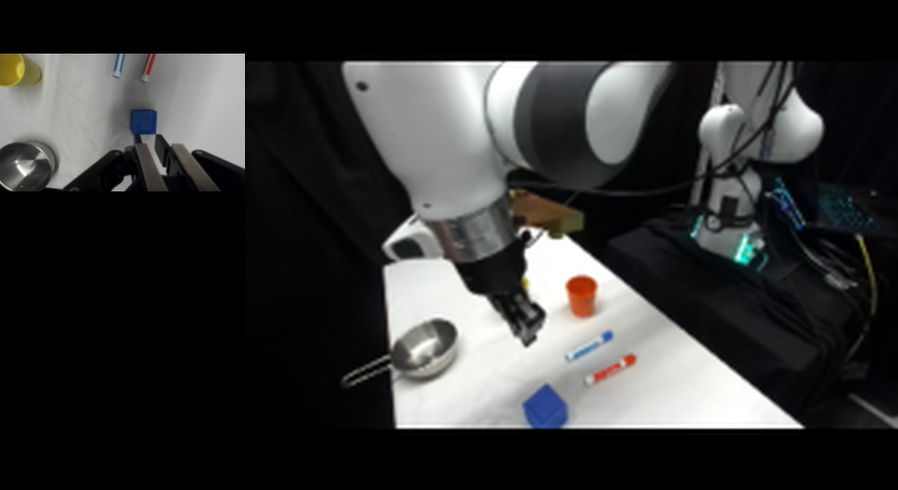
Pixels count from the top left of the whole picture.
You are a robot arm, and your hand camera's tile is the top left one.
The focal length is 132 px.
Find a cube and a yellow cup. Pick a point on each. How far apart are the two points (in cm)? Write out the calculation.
Cube: pixel (143, 120), depth ≈ 30.3 cm
Yellow cup: pixel (17, 70), depth ≈ 30.9 cm
Offset in the image plane ≈ 31.8 cm
Depth offset = 30.9 - 30.3 = 0.6 cm
Distance = √(offset in the image plane² + depth offset²) = √(31.8² + 0.6²) = 31.8 cm
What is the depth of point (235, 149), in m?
0.390
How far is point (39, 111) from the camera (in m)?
0.333
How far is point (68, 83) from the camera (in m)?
0.325
